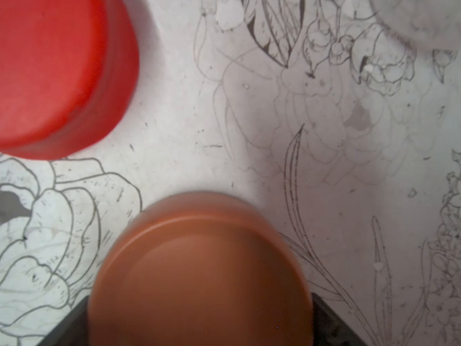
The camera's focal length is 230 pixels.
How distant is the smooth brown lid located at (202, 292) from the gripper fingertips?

Around 16mm, I'd say.

